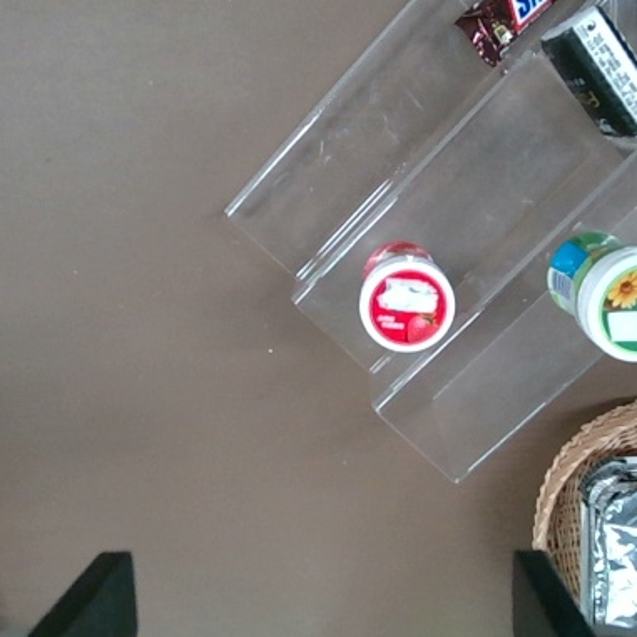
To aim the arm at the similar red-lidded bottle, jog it 3.1 centimetres to the right and 4.5 centimetres up.
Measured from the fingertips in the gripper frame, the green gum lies 13.4 centimetres to the right, 5.0 centimetres up and 16.0 centimetres forward.
